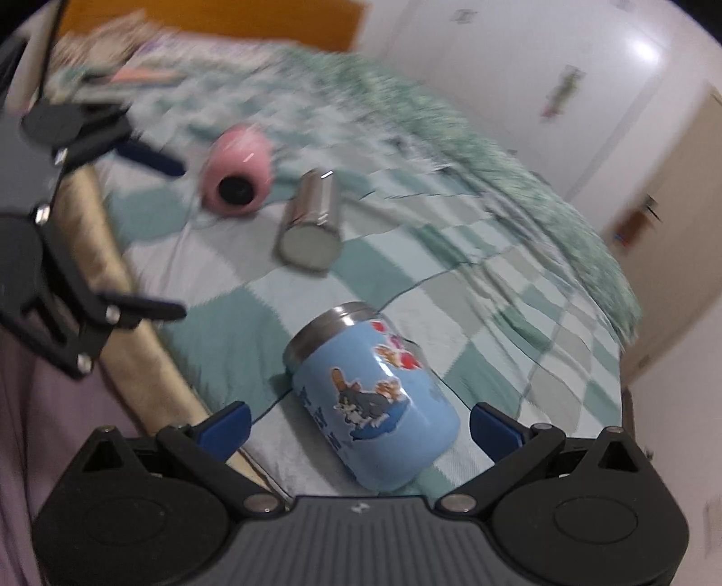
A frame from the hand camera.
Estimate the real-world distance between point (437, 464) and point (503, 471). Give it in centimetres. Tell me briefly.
About 21 centimetres apart.

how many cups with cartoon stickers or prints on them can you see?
There is one.

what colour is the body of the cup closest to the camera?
Light blue

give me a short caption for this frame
Gripper over cups on a checked bedspread

